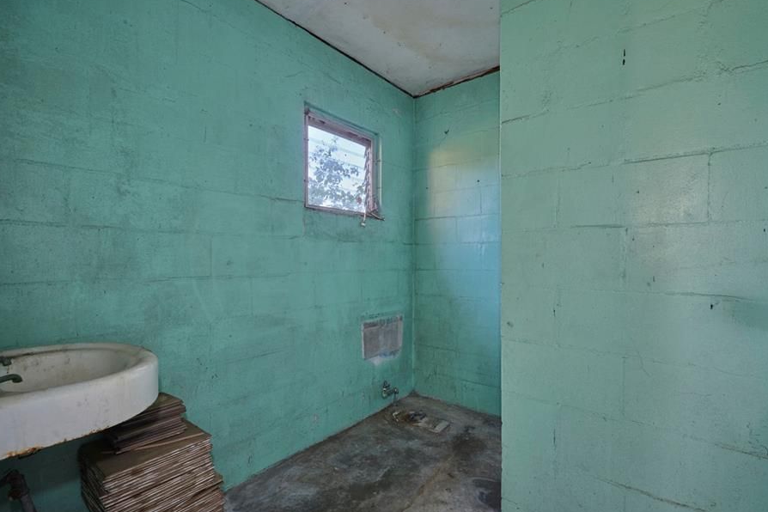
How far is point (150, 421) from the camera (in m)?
1.33
